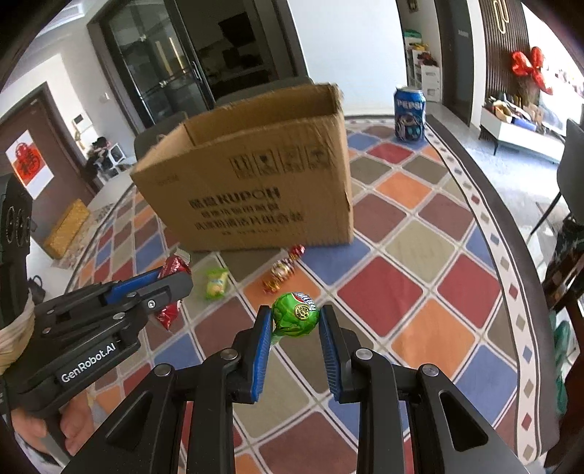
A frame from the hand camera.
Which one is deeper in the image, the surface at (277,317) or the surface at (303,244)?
the surface at (303,244)
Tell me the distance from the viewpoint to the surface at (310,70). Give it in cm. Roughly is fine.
100 centimeters
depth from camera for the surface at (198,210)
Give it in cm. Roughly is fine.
23 centimeters
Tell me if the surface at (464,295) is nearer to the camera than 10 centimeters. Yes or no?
no
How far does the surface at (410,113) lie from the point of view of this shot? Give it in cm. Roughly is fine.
31 centimeters
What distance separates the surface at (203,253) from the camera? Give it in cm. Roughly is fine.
30 centimeters
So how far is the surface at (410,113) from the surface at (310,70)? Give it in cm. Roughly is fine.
107 centimeters
